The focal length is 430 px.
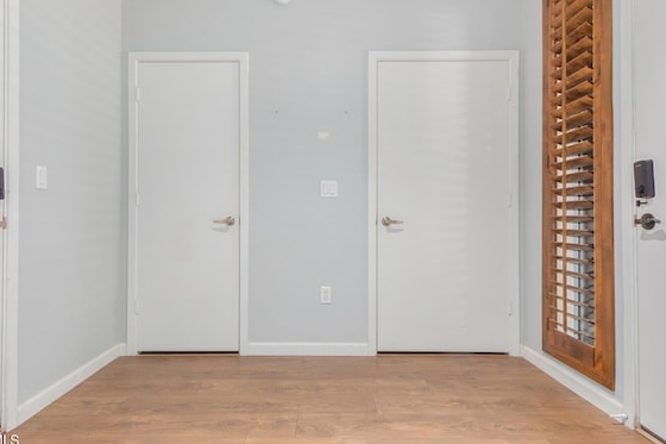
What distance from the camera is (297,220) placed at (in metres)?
2.95

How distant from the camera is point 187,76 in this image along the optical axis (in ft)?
9.48

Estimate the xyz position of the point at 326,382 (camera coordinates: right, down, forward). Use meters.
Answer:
(-0.04, 0.91, 2.46)

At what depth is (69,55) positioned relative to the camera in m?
2.30

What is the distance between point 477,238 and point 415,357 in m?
0.90

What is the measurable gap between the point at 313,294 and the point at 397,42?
1.82m

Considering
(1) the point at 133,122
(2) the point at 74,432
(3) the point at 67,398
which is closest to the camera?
(2) the point at 74,432

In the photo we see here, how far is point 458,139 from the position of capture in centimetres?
294

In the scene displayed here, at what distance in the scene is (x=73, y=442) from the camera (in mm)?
1787

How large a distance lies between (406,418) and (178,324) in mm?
1676

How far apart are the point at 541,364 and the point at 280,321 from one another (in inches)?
65.4

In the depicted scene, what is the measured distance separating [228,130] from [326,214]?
0.89 metres

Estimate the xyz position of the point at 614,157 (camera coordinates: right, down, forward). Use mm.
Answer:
(1300, -299, 2036)

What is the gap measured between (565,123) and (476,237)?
93cm

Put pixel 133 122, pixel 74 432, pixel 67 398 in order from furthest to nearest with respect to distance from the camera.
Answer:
pixel 133 122
pixel 67 398
pixel 74 432

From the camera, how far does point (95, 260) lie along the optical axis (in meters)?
2.61

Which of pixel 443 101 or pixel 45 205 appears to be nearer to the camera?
pixel 45 205

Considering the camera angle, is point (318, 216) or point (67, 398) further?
point (318, 216)

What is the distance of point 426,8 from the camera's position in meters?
2.92

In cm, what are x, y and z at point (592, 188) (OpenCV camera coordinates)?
(128, -17, 217)

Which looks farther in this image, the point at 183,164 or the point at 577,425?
the point at 183,164

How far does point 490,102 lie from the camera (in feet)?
9.64

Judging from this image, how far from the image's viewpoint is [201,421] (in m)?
1.97
